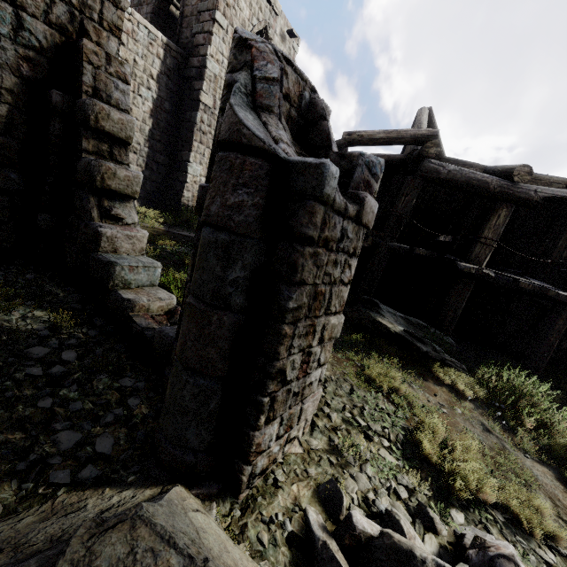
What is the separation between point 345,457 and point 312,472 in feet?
1.90

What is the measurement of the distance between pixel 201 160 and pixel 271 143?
39.0 feet

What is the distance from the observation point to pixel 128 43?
10.1 m

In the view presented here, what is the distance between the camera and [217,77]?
39.6ft

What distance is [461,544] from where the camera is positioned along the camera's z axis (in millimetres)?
2682

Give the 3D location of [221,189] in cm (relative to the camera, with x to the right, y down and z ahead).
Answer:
(-48, -74, 221)

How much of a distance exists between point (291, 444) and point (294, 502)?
591 millimetres

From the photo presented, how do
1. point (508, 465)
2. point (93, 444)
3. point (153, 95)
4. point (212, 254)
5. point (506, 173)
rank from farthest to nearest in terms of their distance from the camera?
1. point (153, 95)
2. point (506, 173)
3. point (508, 465)
4. point (93, 444)
5. point (212, 254)

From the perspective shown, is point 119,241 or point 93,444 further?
point 119,241

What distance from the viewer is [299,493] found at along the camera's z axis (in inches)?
111

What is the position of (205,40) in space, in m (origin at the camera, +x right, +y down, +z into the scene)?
(-3.13, -9.81, 11.44)

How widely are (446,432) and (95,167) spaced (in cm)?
700

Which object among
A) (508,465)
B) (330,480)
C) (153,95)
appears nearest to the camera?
(330,480)

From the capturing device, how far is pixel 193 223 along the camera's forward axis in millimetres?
11297

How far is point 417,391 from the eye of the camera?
541cm

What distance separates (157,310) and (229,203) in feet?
9.22

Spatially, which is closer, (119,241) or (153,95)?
(119,241)

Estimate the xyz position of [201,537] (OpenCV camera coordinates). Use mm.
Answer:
(-530, 1641, 1833)

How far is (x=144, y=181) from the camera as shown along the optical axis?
472 inches

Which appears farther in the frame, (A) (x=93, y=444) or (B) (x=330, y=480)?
(B) (x=330, y=480)

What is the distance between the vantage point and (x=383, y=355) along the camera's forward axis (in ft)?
19.8

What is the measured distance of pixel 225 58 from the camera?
12.1 m

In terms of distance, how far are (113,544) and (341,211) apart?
265 cm
